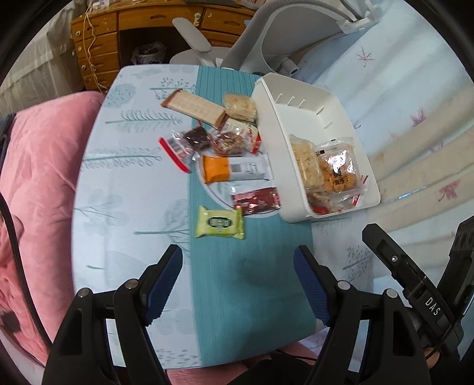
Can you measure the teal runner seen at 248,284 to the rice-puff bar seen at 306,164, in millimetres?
221 millimetres
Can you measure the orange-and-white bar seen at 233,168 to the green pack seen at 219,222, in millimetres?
92 millimetres
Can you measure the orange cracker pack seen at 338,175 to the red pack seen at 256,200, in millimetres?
164 millimetres
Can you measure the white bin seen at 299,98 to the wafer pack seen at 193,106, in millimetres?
273 millimetres
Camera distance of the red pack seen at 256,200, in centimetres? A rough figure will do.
30 centimetres
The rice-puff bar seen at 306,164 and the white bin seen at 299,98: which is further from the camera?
The white bin
